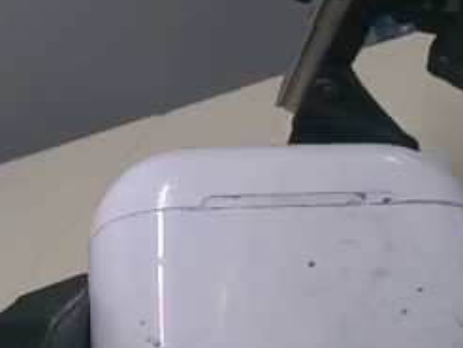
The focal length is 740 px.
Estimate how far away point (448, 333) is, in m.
0.081
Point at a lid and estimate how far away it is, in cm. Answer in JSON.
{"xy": [356, 172], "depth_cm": 9.2}
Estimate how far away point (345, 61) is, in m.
0.143
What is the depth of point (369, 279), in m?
0.083
